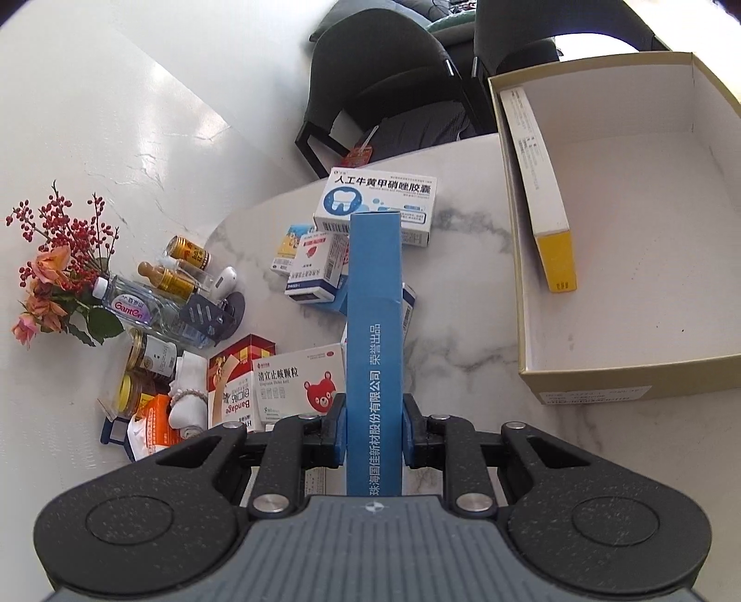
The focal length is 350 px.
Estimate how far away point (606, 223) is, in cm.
26.7
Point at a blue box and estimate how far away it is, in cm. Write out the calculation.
Location: (374, 334)
Edges: (346, 353), (403, 353)
Apparent size = 403 − 346 = 57 px
Actual size ≈ 2.0 cm
Depth = focal length × actual size / apparent size = 350 × 2.0 / 57 = 12.3 cm
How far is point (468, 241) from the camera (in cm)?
35.4
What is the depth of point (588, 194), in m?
0.286
